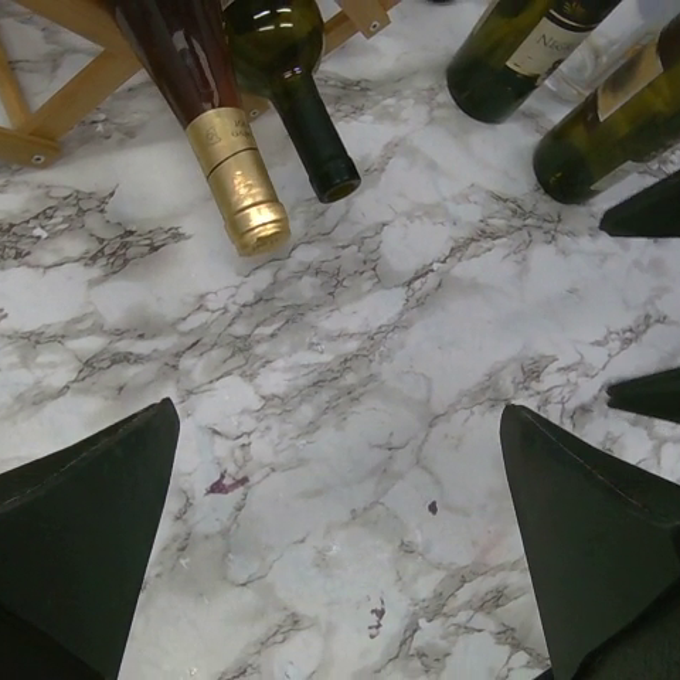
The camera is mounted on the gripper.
> Compared with the right side of the image, does the left side show more or less of the dark bottle seen at (523, 38)?
(a) less (b) more
a
> After turning the image 90 degrees clockwise, is the gold foil cap seen at (221, 138) above or below the dark bottle seen at (523, 38)?
(a) above (b) below
a
> Which fits the blank to make this true, closer to or farther from: 'the gold foil cap seen at (221, 138) is ___ the camera than the dark bottle seen at (523, 38)'?
(a) closer to (b) farther from
a
> Suppose a person claims the dark bottle seen at (523, 38) is closer to the lens than the gold foil cap seen at (221, 138). Is that person right or wrong?
(a) wrong (b) right
a
> Compared with panning right, does panning the camera left carry more or less chance of the gold foil cap seen at (221, 138) blocking the middle of the view?
(a) less (b) more
b
